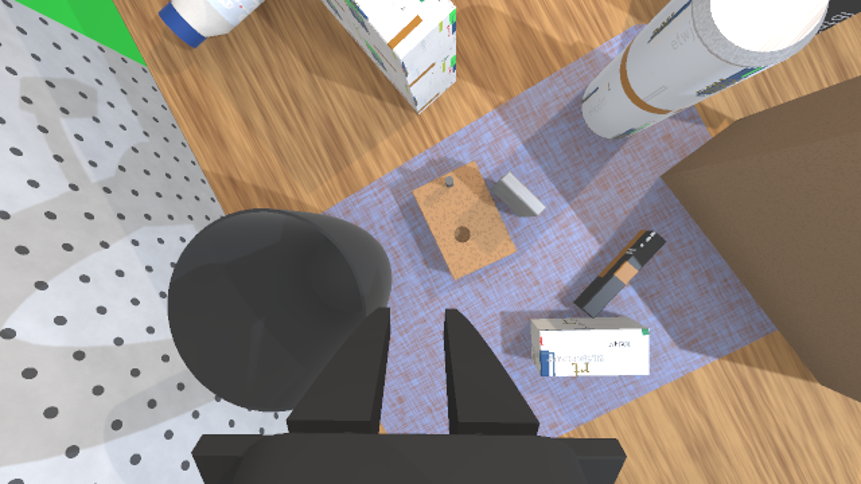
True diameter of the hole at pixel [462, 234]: 13 millimetres
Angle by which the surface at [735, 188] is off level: 90°
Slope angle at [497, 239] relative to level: 0°
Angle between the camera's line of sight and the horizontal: 85°
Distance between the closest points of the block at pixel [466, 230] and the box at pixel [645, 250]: 67 millimetres
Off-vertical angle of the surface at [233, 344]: 1°
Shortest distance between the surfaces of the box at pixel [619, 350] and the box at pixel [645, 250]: 4 millimetres
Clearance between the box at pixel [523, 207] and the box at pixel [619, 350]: 86 millimetres
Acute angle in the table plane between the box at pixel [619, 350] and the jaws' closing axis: 5°
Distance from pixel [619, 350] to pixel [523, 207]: 130 millimetres
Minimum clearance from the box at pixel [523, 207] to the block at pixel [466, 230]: 5 millimetres
